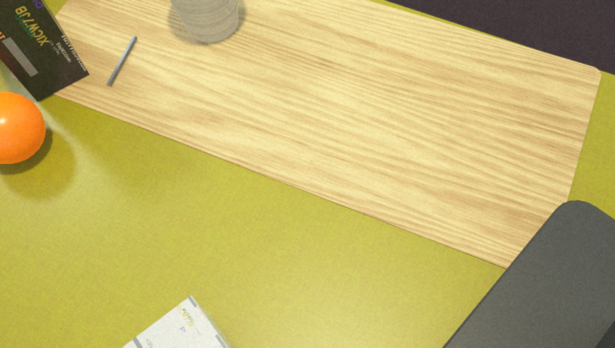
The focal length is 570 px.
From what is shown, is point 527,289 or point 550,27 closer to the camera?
point 527,289

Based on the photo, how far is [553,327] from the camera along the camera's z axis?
0.474 metres

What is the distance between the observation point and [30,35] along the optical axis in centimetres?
54.7

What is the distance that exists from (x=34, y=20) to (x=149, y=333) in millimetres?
319

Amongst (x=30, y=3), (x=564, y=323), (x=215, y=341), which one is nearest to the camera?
(x=215, y=341)

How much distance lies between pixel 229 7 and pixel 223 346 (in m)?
0.355

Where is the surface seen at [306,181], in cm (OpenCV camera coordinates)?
(-0.1, 0.7, 55.7)

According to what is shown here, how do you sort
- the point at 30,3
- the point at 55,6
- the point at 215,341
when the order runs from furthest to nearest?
the point at 55,6 > the point at 30,3 > the point at 215,341

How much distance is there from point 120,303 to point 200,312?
0.392 ft

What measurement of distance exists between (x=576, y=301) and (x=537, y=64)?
25.6 centimetres

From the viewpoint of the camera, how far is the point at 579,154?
1.824ft

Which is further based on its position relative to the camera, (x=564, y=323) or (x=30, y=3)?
(x=30, y=3)

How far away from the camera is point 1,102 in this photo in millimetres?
541

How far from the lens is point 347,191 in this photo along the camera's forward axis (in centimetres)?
55.0

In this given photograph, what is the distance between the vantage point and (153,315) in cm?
50.8

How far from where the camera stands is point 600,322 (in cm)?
47.4

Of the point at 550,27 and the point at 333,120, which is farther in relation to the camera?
the point at 550,27

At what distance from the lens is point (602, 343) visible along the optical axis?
45.4 centimetres

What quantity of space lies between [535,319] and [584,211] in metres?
0.114

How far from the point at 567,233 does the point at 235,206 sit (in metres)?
0.307

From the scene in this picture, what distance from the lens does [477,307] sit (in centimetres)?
48.5

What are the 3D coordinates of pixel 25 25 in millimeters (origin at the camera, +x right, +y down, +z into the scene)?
(-267, -140, 535)

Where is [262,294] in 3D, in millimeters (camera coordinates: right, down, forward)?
(-41, 109, 511)
